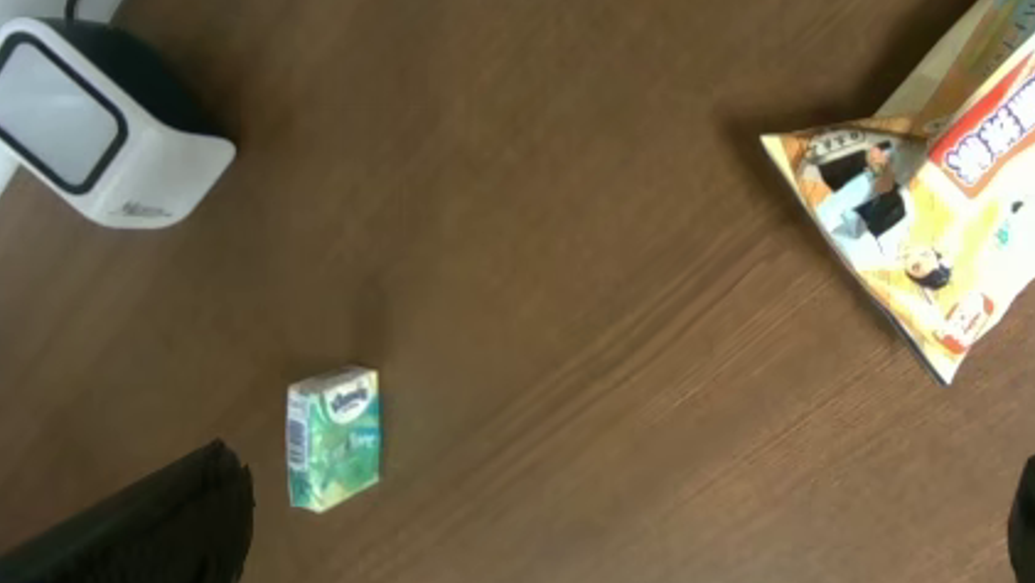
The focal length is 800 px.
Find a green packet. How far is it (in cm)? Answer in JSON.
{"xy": [335, 441], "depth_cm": 47.3}
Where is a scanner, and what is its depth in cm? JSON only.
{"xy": [82, 129], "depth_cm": 47.1}
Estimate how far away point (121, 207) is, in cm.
49.6
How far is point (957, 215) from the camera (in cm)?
33.1
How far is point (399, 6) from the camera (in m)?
0.467
